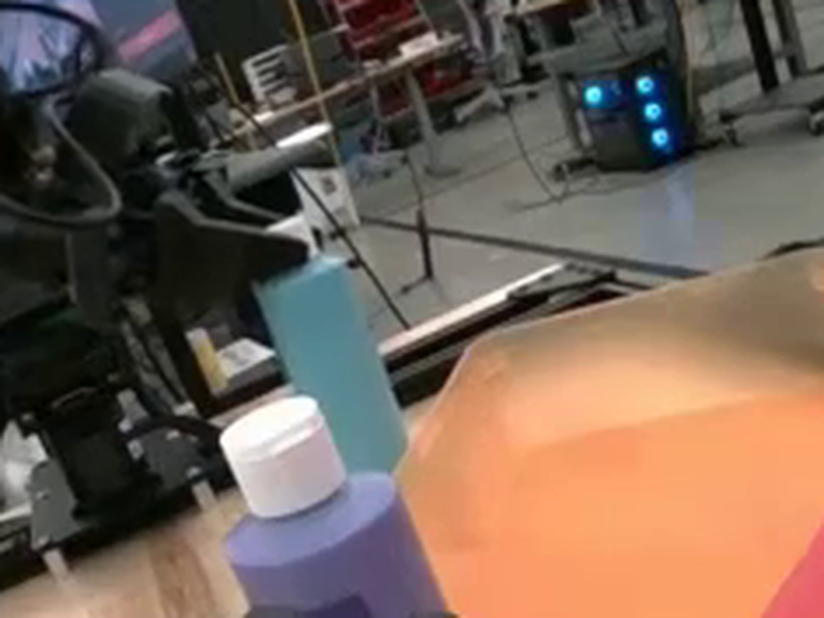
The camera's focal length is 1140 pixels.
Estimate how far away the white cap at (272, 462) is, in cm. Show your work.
Physical span ≈ 2.5 cm
Edges: (238, 477), (328, 439)
Apparent span = √((328 − 238)² + (477 − 439)²) = 98 px
Distance from the camera = focal length × physical span / apparent span = 1140 × 2.5 / 98 = 29.1 cm
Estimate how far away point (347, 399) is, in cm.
59.9
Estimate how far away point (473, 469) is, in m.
0.566
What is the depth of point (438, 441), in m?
0.533
